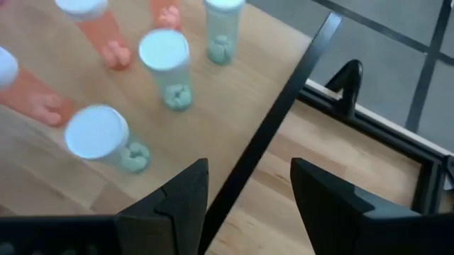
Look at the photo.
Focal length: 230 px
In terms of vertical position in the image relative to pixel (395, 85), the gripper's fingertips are further down.
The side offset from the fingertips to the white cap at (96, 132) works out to 7 cm left.
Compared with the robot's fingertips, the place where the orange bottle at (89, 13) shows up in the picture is higher.
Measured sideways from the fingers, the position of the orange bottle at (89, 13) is 9 cm left.
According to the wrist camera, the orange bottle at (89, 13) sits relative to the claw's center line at 7 cm up.
